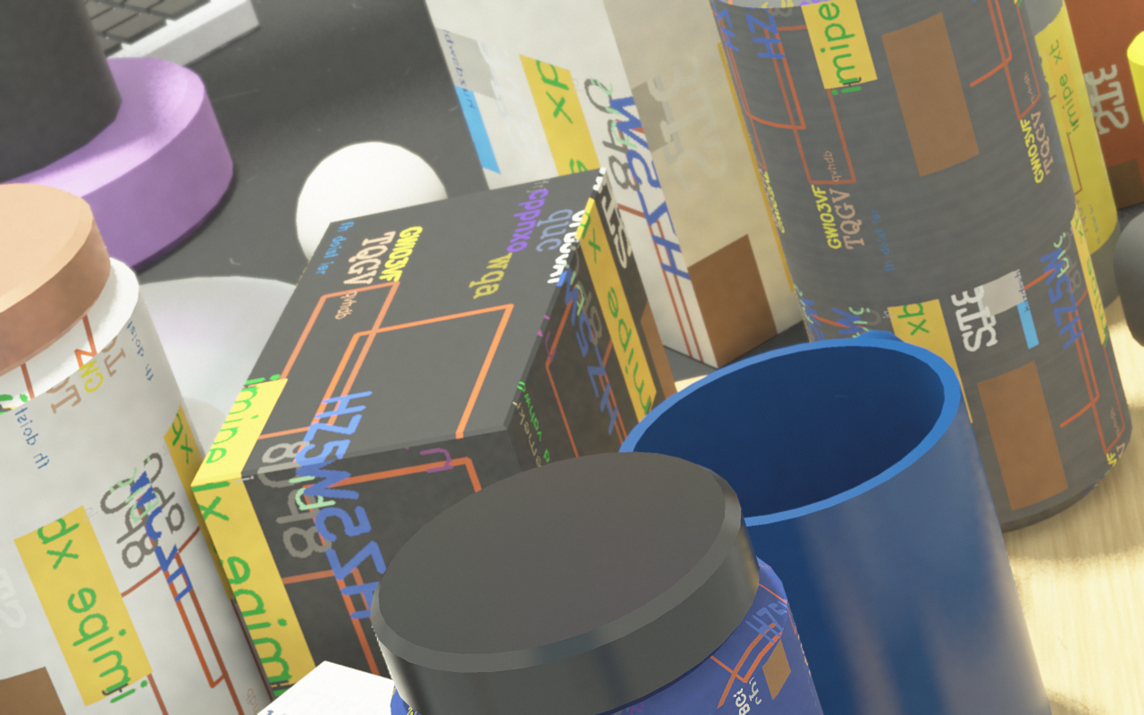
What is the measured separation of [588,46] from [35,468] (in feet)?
0.660

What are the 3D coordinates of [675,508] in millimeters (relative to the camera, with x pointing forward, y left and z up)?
(520, -16, -24)

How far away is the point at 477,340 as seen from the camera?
699 mm

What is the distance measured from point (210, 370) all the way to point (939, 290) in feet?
0.900

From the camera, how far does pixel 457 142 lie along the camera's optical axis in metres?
1.006

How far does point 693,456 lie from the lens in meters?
0.639

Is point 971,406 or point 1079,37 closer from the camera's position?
point 971,406

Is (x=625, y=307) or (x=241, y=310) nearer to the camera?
(x=625, y=307)

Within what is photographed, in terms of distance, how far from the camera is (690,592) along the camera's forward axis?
49.9 cm

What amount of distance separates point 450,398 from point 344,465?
0.026 meters

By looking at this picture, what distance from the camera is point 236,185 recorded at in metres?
1.030

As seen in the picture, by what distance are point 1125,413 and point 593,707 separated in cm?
25.0

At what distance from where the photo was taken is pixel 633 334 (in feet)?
2.494

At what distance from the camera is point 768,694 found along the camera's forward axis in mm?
511

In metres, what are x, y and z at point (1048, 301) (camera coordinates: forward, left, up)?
(0.685, -0.099, 0.012)

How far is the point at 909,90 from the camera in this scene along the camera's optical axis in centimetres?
65.7

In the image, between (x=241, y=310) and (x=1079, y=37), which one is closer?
(x=1079, y=37)
